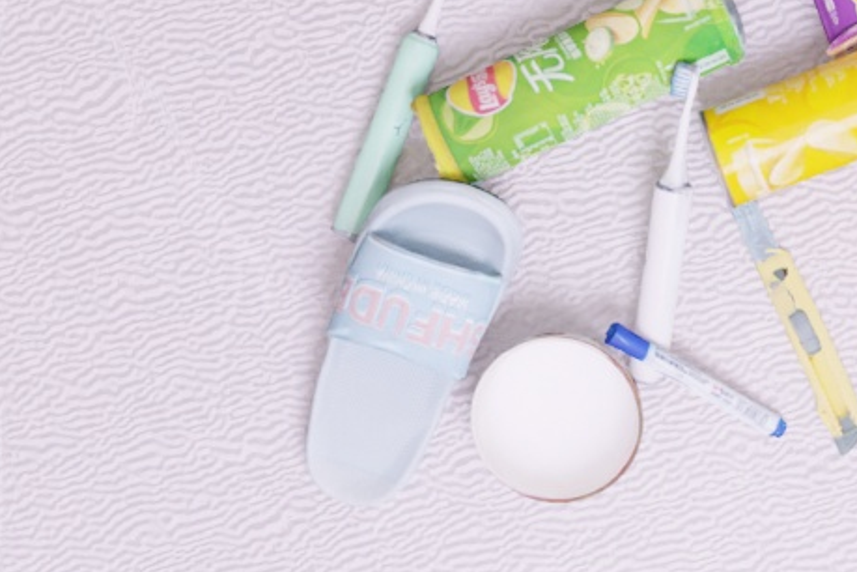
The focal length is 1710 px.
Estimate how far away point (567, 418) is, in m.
1.113
